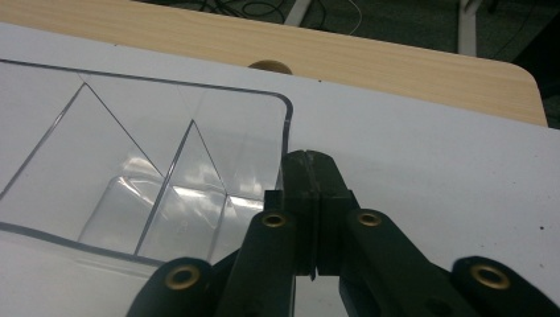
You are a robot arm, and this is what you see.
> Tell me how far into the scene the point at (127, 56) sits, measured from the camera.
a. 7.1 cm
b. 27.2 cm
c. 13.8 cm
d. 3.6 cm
b
